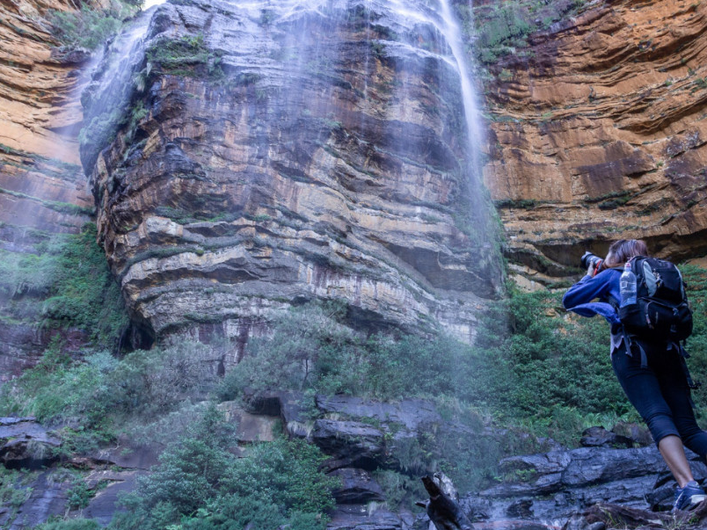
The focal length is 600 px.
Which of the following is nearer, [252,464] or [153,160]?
[252,464]

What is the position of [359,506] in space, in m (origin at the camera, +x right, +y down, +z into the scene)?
(0.09, 3.52, 8.66)

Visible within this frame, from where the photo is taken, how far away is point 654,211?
56.1 feet

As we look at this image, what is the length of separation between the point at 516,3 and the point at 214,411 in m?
20.0

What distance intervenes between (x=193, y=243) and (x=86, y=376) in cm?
350

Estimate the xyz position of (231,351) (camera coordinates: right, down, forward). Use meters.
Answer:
(-2.38, 1.71, 12.01)

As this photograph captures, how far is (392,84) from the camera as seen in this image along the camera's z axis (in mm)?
16953

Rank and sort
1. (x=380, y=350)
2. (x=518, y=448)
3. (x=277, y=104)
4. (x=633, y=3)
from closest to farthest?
(x=518, y=448), (x=380, y=350), (x=277, y=104), (x=633, y=3)

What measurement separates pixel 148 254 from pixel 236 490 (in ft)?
21.8

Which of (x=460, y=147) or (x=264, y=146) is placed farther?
(x=460, y=147)

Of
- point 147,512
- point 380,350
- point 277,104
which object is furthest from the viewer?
point 277,104

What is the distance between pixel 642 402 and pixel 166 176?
41.1 ft

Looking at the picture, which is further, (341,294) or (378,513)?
(341,294)

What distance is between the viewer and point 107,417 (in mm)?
10746

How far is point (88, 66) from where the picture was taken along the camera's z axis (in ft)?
75.3

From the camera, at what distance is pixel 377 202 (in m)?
15.4

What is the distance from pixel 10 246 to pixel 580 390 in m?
15.5

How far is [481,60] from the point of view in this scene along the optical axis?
2145 cm

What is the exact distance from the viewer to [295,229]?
1383 centimetres

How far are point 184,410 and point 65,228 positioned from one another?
36.1 ft

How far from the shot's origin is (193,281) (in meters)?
12.9

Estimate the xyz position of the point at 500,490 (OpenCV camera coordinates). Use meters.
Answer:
(2.25, 3.45, 8.93)

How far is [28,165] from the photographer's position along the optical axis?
19.9 meters
